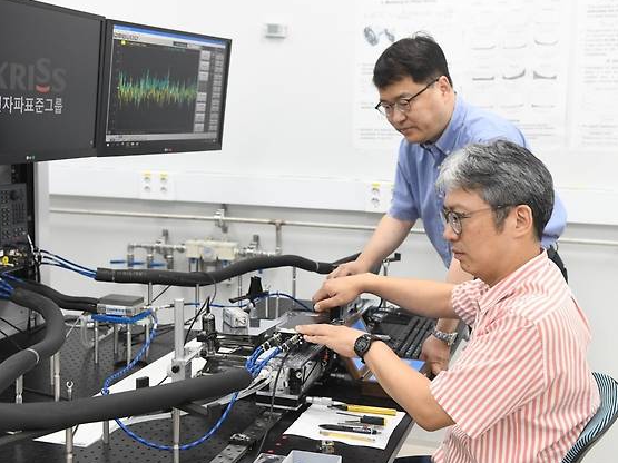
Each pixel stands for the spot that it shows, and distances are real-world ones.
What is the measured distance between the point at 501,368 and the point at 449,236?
30cm

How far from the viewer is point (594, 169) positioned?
3.24 metres

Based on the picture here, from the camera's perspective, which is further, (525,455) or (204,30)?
(204,30)

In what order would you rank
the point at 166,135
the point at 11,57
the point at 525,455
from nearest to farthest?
the point at 525,455 < the point at 11,57 < the point at 166,135

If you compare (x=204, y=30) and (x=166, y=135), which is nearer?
(x=166, y=135)

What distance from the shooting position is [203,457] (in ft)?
5.28

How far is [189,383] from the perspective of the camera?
131 cm

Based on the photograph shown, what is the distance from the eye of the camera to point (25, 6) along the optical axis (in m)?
1.95

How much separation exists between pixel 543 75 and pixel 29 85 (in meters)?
2.07

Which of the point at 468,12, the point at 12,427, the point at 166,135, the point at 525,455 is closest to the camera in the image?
the point at 12,427

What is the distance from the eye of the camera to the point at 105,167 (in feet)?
12.6

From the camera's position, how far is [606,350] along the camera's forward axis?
3.33 metres

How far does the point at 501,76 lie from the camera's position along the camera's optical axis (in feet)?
10.8

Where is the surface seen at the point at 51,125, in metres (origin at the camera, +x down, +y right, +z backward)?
(-0.29, -0.69, -2.16)

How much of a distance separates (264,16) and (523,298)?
95.8 inches

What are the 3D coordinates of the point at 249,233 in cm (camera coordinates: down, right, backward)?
(1, -27, -373)

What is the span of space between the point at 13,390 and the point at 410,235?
2.01 m

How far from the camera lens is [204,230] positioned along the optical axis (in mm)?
3785

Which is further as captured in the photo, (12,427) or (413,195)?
(413,195)

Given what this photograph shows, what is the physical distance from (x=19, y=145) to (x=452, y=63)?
6.34 feet

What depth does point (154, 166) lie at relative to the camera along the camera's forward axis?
12.5 feet

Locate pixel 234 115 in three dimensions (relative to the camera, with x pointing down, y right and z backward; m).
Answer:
(-0.54, -0.34, -3.68)

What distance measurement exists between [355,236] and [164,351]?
1.47m
